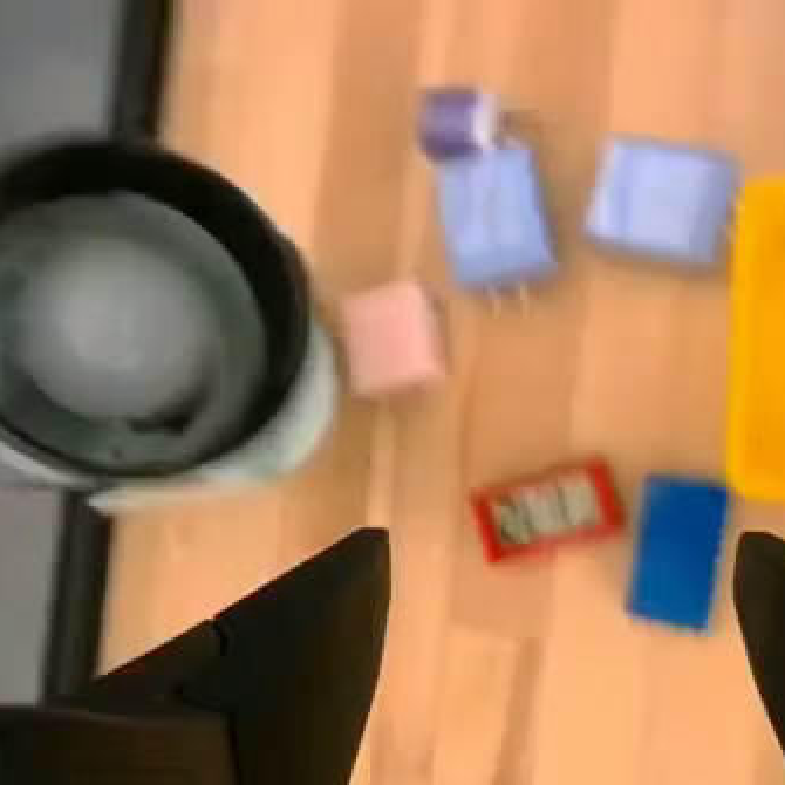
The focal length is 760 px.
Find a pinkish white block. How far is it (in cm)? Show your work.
Pixel: (392, 336)
Opposite edges: (378, 287), (406, 389)
Size in the image = sqrt((406 - 378)^2 + (389 - 287)^2) = 106 px
Actual size ≈ 4.8 cm
Depth = focal length * actual size / size in the image = 760 * 4.8 / 106 = 34.4 cm
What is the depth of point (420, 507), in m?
0.362
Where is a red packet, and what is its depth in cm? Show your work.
Pixel: (542, 509)
Opposite edges: (476, 529), (614, 492)
Size in the image = sqrt((614 - 476)^2 + (529 - 492)^2) = 143 px
Actual size ≈ 6.3 cm
Depth = focal length * actual size / size in the image = 760 * 6.3 / 143 = 33.5 cm
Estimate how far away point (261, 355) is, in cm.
28.0
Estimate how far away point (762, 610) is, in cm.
9.6
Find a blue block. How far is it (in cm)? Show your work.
Pixel: (683, 551)
Opposite edges: (668, 625), (688, 479)
Size in the image = sqrt((688 - 668)^2 + (625 - 479)^2) = 147 px
Actual size ≈ 6.1 cm
Depth = focal length * actual size / size in the image = 760 * 6.1 / 147 = 31.5 cm
